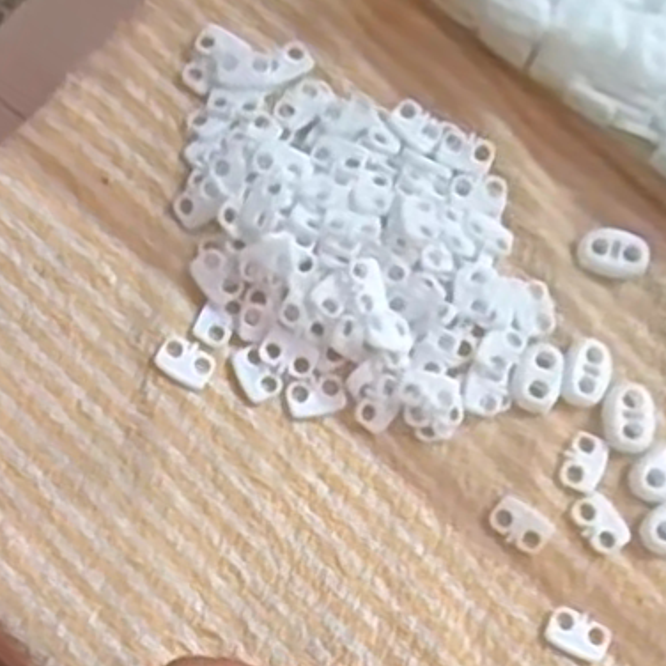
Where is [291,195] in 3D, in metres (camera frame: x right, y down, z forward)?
(-0.014, -0.043, 0.359)

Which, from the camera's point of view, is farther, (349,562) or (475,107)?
(475,107)

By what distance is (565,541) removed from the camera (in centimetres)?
34.7

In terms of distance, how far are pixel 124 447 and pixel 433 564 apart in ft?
0.33

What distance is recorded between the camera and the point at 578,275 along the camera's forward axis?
0.38 meters

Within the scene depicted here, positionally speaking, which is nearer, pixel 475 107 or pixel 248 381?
pixel 248 381

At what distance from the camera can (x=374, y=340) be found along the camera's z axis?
0.35 m

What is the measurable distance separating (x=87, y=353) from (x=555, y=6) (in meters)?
0.18

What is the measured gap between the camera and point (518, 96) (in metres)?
0.40

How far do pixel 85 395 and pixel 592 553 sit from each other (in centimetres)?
16.4

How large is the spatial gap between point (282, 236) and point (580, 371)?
0.10 m

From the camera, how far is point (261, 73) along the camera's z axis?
37.9 centimetres

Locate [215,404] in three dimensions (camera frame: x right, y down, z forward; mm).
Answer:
(-37, 23, 348)

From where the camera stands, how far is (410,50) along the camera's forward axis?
0.40m

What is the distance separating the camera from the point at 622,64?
0.37m

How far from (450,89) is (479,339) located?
3.60 inches

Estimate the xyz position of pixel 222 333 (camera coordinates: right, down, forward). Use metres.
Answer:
(-0.035, 0.000, 0.354)

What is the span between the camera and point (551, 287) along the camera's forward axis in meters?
0.37

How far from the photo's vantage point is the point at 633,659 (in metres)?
0.34

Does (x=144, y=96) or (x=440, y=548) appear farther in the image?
(x=144, y=96)

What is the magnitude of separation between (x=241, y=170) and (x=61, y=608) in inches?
5.91
